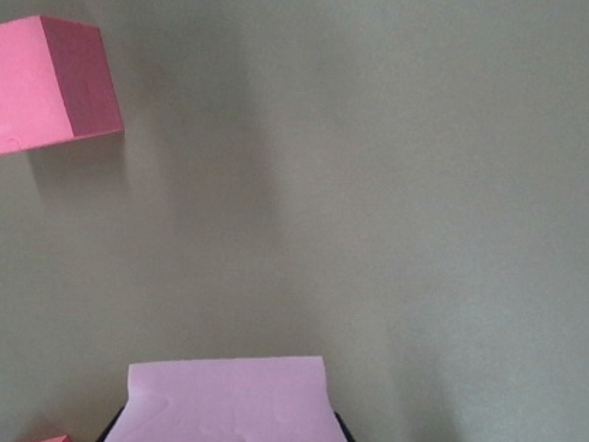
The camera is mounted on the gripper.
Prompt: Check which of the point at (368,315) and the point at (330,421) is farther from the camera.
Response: The point at (368,315)

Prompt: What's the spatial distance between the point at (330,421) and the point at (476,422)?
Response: Around 9.2 inches

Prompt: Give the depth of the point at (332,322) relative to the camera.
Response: Around 13.1 inches

